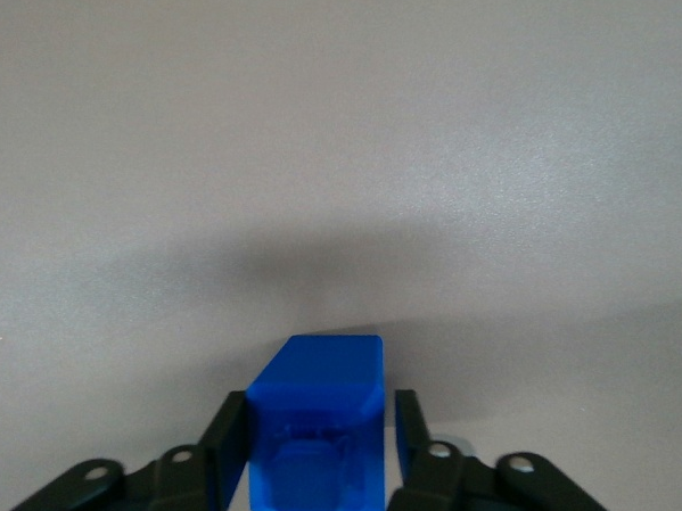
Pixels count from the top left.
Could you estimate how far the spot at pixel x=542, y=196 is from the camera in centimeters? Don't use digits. twenty centimetres
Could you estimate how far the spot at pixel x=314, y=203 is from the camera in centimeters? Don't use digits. twenty-one centimetres
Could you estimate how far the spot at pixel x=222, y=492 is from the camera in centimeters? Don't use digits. twelve centimetres
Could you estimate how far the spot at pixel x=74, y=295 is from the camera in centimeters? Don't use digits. twenty-three centimetres
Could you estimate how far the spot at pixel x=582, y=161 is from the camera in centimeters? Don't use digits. nineteen centimetres
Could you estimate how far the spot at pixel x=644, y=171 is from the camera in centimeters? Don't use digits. nineteen centimetres
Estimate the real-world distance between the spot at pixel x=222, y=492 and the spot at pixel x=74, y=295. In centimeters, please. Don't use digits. sixteen centimetres
